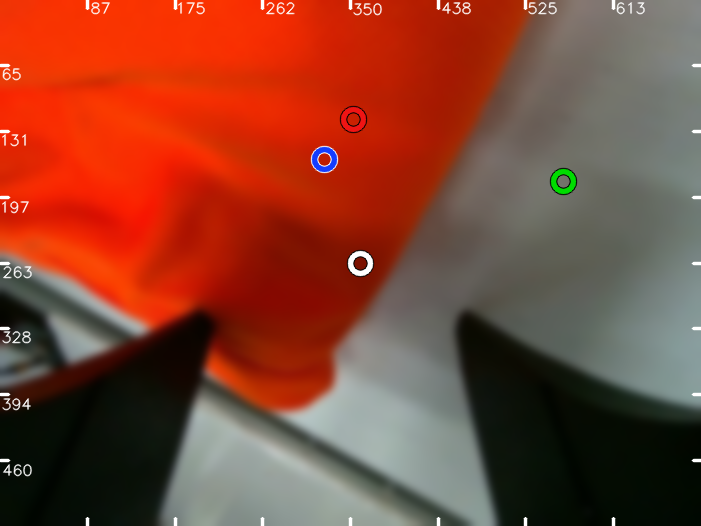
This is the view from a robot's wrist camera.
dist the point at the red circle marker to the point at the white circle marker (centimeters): 4.5
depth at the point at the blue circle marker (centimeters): 10.1
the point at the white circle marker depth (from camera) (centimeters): 12.5
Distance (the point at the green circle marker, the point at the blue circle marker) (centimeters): 6.0
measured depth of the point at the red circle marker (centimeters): 9.3
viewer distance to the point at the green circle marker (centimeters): 10.7
